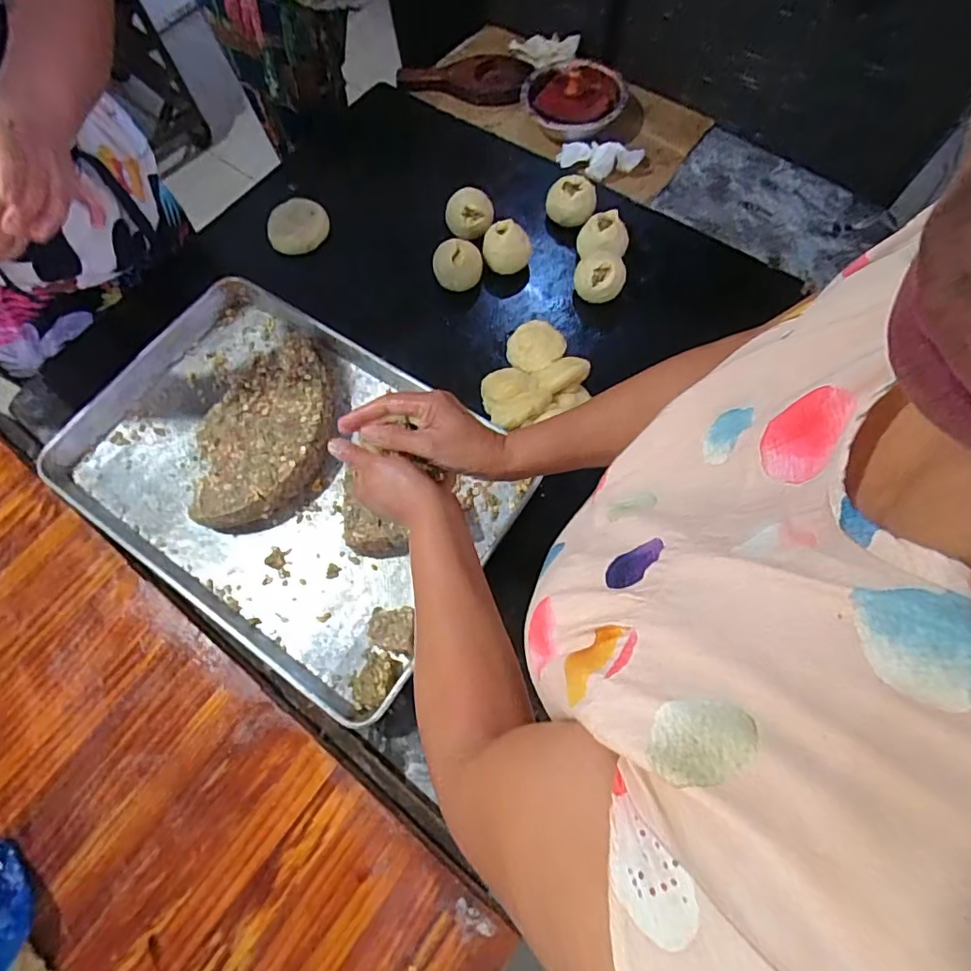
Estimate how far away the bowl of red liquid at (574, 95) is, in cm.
99.9
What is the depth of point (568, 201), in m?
0.845
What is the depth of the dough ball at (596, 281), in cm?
81.1
